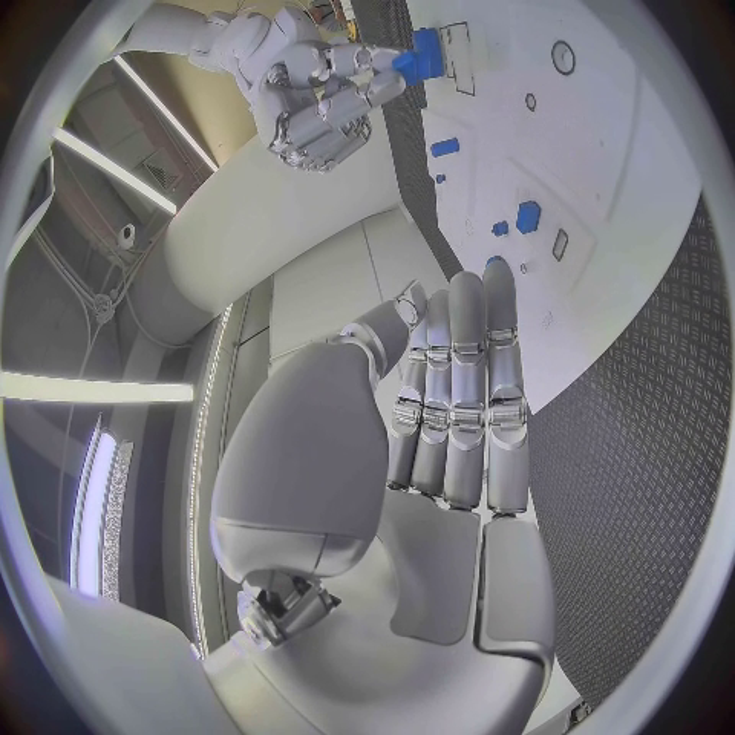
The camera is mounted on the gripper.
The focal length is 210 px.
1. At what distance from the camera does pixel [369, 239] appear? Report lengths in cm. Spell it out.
one hundred thirty-four centimetres
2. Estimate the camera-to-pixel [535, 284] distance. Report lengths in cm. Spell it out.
seventeen centimetres
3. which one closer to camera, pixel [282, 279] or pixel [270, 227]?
pixel [270, 227]
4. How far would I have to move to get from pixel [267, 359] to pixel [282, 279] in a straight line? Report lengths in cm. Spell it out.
fifty-two centimetres
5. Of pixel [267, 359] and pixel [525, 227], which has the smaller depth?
pixel [525, 227]
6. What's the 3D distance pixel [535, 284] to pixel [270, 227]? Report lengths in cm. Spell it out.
one hundred fifteen centimetres
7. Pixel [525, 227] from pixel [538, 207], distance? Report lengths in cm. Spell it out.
two centimetres
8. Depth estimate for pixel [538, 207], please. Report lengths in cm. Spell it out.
twelve centimetres
